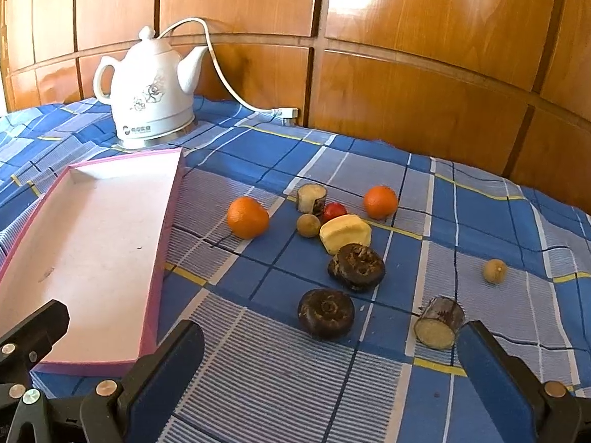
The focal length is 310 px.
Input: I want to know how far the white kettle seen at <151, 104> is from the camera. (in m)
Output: Approx. 0.388 m.
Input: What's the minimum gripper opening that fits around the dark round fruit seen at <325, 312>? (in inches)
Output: Approx. 1.6 in.
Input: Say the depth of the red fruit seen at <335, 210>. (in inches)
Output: Approx. 12.7 in.
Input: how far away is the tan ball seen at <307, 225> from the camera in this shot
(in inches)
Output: Approx. 11.9 in.
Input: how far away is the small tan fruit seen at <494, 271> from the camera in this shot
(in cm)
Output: Approx. 28.2 cm.
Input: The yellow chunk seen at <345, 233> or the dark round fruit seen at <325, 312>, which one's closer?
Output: The dark round fruit.
